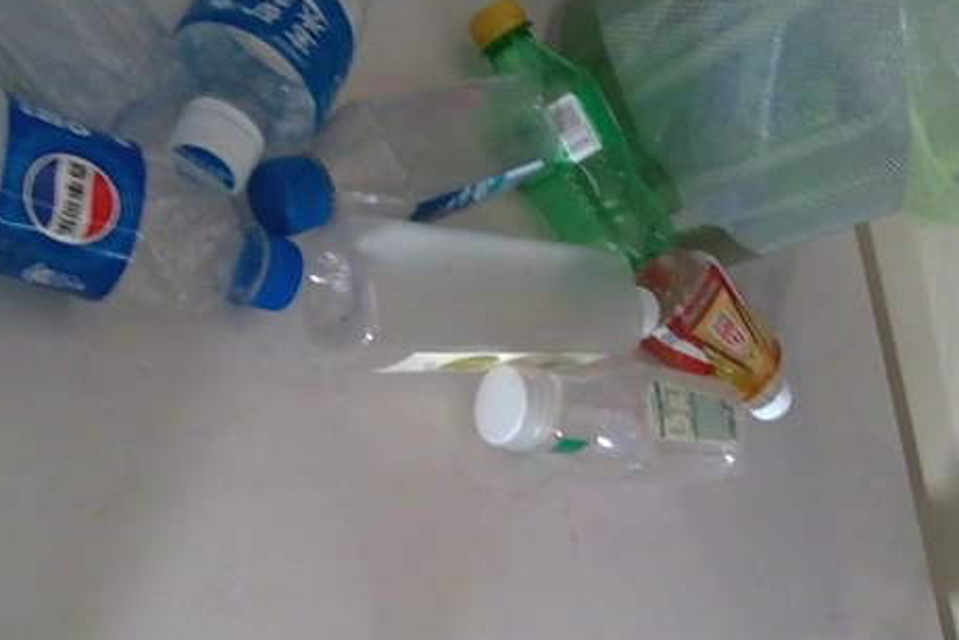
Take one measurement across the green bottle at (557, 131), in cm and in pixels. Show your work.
Physical span: about 14.9 cm
Endpoints: (489, 7), (628, 259)
Apparent span = sqrt((628 - 489)^2 + (259 - 7)^2) = 288 px
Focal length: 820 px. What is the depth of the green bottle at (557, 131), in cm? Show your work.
Distance from the camera = focal length * physical span / apparent span = 820 * 14.9 / 288 = 42.4 cm
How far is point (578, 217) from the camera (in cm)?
44.3
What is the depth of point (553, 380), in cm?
39.1
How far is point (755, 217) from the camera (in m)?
0.472
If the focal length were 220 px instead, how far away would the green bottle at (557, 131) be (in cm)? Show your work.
Distance from the camera = focal length * physical span / apparent span = 220 * 14.9 / 288 = 11.4 cm
